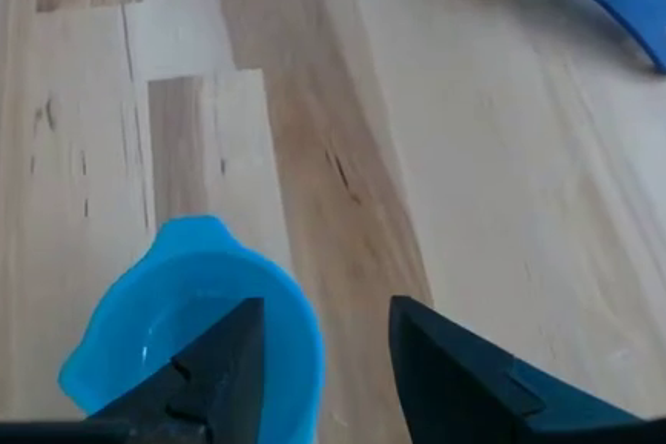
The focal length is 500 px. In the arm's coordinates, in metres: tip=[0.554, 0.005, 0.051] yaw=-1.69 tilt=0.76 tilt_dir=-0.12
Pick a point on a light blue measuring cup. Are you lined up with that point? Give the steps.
Light blue measuring cup: pixel (178, 286)
Where the gripper would land, going straight down: (324, 334)
Offset right in the picture ≈ -0.039 m
Offset up in the picture ≈ 0.014 m
Picture right, in the arm's axes = (cos(yaw), sin(yaw)) = (cos(-1.69), sin(-1.69)) = (-0.119, -0.993)
Picture up, in the arm's axes = (-sin(yaw), cos(yaw)) = (0.993, -0.119)
Move = offset right · picture right + offset up · picture up = -0.039 · (-0.119, -0.993) + 0.014 · (0.993, -0.119) = (0.019, 0.037) m
New position = tip + move = (0.554, 0.005) + (0.019, 0.037) = (0.573, 0.042) m
Distance to move = √(0.019² + 0.037²) = 0.042 m
Lined up (within 0.02 m)? 0.042 ≥ 0.02, so no
